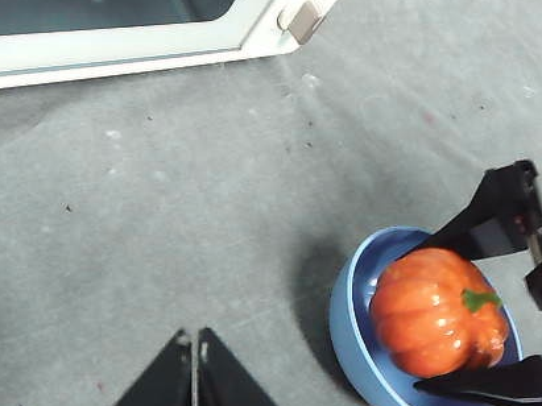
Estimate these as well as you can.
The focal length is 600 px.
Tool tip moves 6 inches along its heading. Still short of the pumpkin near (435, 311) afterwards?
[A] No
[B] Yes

B

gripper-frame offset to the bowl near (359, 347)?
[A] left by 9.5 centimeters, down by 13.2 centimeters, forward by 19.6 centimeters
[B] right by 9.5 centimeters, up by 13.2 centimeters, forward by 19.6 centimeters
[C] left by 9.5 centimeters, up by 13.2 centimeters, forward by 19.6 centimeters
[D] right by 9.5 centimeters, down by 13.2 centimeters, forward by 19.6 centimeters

D

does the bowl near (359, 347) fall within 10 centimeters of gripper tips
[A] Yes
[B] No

B

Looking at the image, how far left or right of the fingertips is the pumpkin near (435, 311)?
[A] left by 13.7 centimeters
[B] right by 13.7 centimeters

B

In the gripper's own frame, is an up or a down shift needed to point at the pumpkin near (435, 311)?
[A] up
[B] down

B

